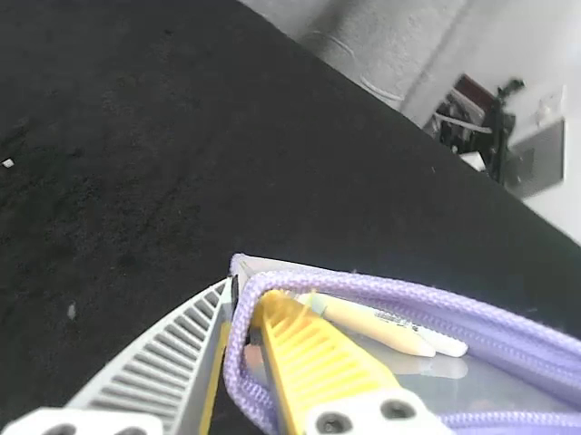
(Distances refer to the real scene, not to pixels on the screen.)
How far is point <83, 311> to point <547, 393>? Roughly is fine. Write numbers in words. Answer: two hundred thirty-two millimetres
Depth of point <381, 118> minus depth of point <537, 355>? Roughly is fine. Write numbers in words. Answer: two hundred fifty-six millimetres
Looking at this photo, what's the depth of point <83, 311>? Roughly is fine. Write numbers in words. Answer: two hundred forty-six millimetres
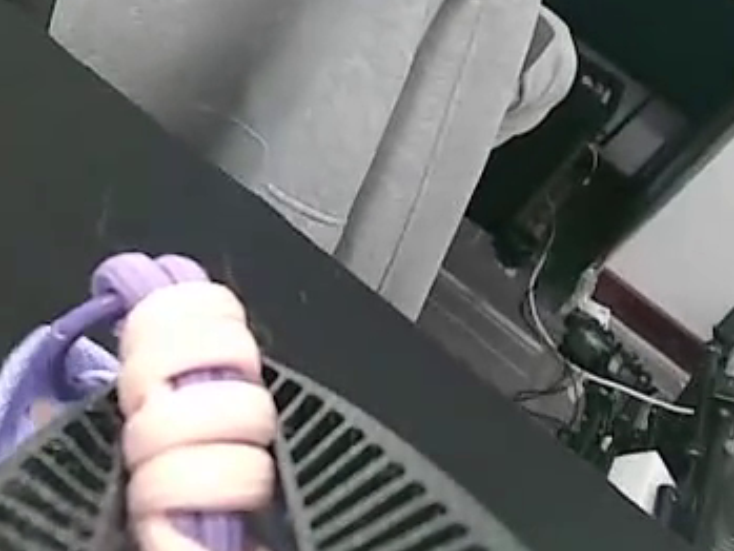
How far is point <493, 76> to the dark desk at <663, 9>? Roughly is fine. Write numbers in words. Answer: nine hundred forty-five millimetres
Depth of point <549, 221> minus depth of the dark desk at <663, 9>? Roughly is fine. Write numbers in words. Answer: two hundred forty-five millimetres
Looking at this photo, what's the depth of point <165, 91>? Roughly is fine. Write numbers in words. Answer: seven hundred sixteen millimetres
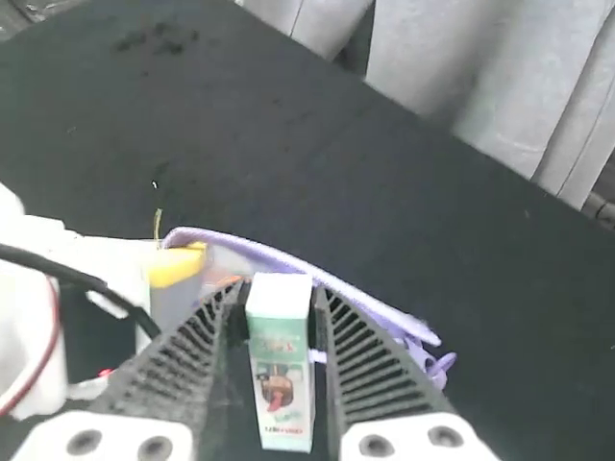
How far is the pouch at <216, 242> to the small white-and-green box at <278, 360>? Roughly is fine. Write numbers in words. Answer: one hundred four millimetres
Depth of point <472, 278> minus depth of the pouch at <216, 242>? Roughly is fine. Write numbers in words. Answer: one hundred seventy millimetres
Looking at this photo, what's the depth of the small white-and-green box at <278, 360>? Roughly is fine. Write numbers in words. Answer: one hundred thirty millimetres
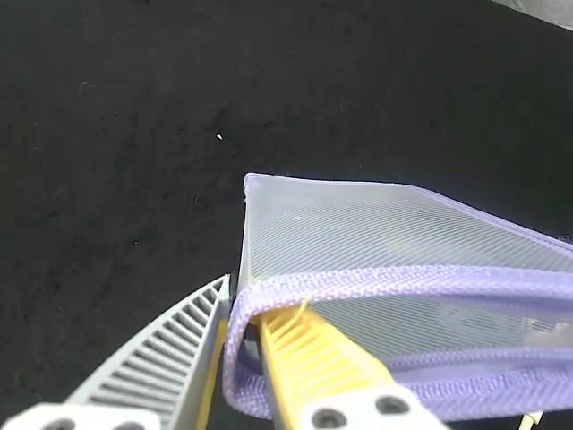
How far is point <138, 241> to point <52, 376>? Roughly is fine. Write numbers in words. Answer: ninety-seven millimetres
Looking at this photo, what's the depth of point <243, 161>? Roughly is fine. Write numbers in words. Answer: three hundred six millimetres
